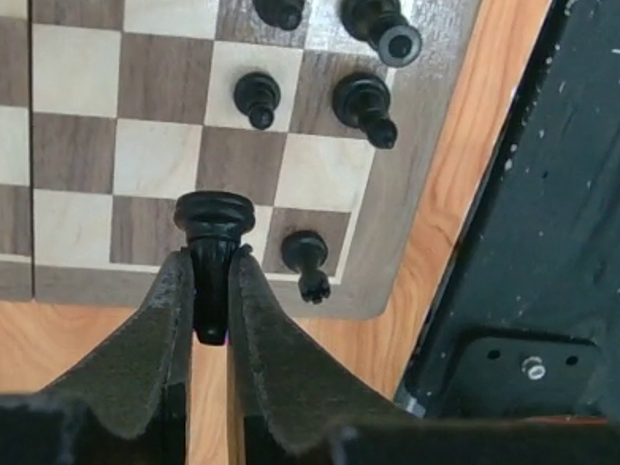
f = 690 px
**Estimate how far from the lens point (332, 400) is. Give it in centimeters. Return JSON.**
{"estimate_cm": 7.7}

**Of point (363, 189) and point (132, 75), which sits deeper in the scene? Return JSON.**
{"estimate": "point (363, 189)"}

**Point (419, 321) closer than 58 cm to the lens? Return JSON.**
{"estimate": true}

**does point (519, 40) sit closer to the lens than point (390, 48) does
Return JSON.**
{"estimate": false}

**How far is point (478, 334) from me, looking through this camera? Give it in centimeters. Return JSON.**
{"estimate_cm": 34.5}

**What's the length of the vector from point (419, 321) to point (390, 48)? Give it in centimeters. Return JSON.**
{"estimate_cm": 17.4}

